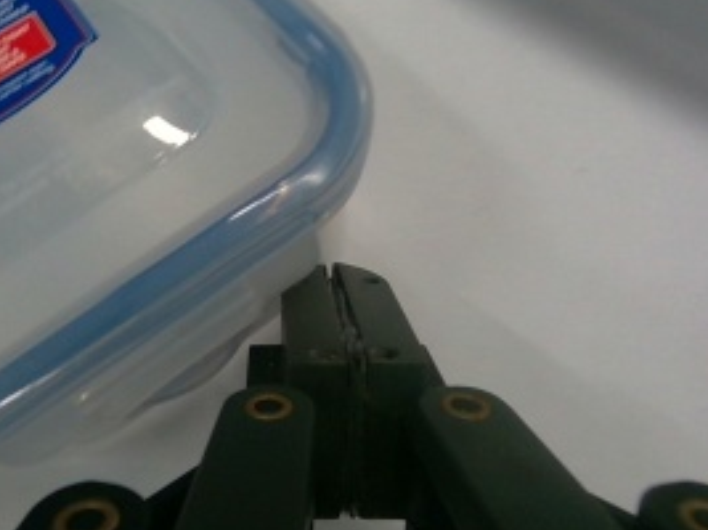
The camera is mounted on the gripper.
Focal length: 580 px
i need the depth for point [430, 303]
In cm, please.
About 12.2cm

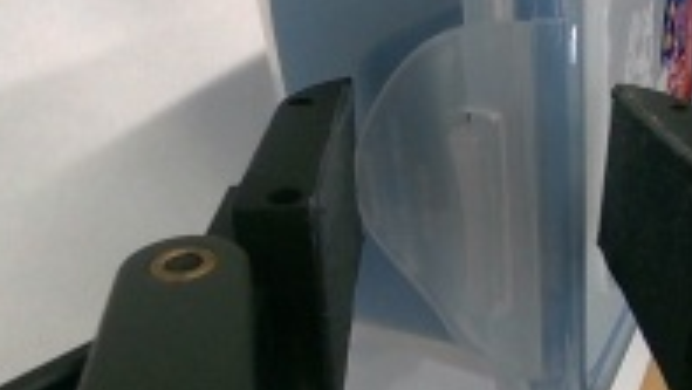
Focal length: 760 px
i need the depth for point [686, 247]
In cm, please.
About 8.0cm

